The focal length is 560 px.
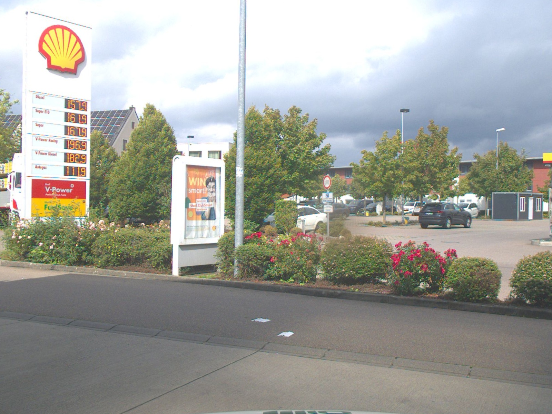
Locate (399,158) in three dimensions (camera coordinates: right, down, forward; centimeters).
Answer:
(904, -336, 4068)

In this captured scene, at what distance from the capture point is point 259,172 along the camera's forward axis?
26.5 m

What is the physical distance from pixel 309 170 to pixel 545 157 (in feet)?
39.5

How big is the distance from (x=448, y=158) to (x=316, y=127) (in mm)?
15271

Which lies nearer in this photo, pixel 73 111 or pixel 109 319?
pixel 109 319

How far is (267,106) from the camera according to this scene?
32020mm

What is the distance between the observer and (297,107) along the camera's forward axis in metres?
33.4

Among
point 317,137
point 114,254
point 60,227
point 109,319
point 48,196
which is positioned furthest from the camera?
point 317,137

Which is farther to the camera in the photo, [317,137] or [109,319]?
[317,137]

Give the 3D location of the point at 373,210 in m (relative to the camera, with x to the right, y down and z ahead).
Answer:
(11.22, 0.38, 64.13)

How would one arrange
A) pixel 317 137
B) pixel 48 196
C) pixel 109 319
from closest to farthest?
pixel 109 319 → pixel 48 196 → pixel 317 137

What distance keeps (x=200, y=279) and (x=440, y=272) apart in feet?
15.8

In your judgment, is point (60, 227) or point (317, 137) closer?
point (60, 227)

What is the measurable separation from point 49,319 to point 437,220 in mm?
30610

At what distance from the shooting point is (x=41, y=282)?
1168 cm

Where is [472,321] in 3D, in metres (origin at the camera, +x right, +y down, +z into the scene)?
(2.73, 1.51, 7.74)

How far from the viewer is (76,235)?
14.1 meters

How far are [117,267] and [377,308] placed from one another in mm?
7178

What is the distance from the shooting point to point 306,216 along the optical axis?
97.2 ft

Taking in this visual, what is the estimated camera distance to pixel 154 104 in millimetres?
34132

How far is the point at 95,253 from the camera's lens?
1405 centimetres

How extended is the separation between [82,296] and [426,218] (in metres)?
29.0

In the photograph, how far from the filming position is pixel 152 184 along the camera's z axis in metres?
32.0
